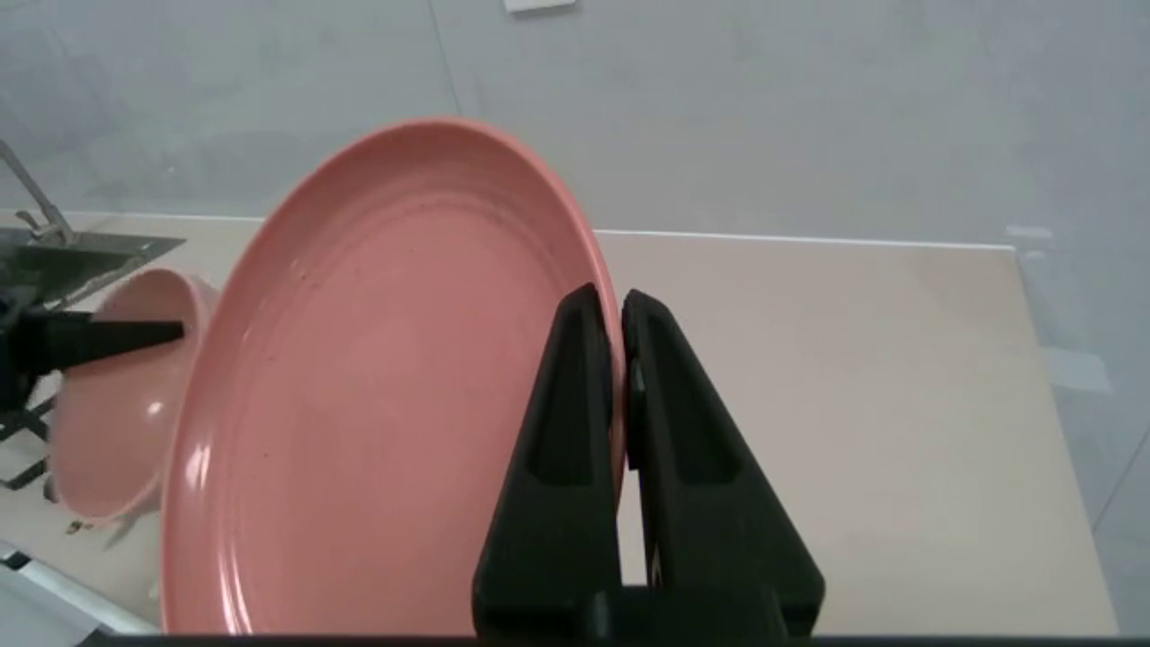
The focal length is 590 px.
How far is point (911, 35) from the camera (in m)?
0.513
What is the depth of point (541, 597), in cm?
6.4
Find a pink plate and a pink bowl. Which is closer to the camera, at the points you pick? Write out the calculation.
Pink plate: pixel (414, 263), depth ≈ 17.0 cm
Pink bowl: pixel (121, 392), depth ≈ 36.7 cm
Compare the depths: 17.0 < 36.7
Closer to the camera: pink plate
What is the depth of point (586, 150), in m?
0.714
